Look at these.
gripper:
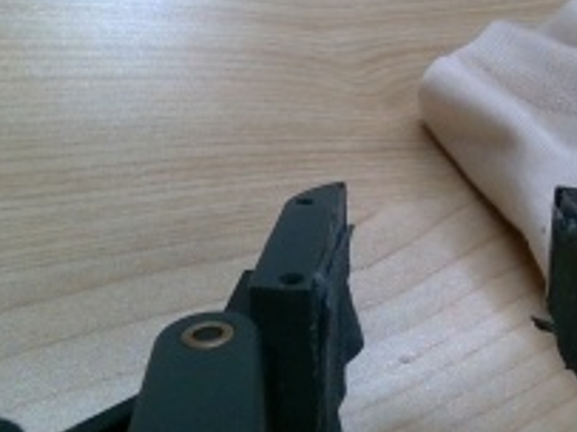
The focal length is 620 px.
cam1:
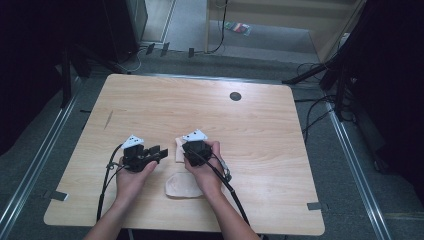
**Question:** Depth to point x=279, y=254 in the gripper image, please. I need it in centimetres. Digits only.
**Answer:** 8.0

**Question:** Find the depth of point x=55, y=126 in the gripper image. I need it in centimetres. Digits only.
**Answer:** 13.6

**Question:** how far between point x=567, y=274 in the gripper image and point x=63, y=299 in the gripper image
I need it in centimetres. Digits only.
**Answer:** 8.5

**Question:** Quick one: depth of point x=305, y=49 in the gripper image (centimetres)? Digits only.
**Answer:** 17.1

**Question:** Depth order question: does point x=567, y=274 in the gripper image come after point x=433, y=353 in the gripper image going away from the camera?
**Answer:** No.

